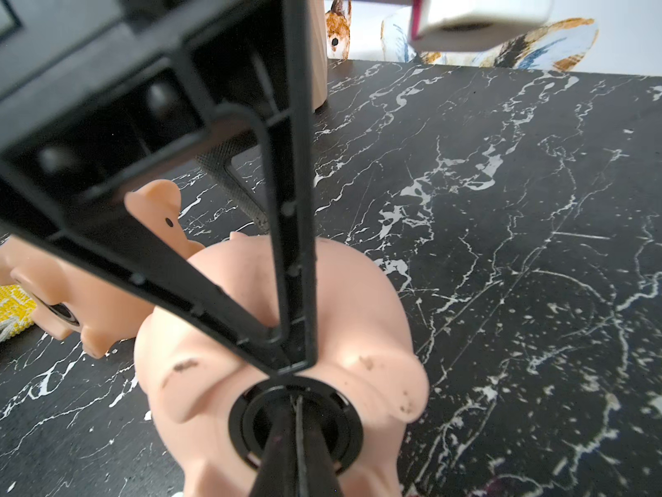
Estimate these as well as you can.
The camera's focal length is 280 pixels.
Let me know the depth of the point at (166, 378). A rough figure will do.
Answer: ~7cm.
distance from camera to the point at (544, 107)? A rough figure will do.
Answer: ~31cm.
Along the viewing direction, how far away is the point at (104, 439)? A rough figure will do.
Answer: ~16cm.
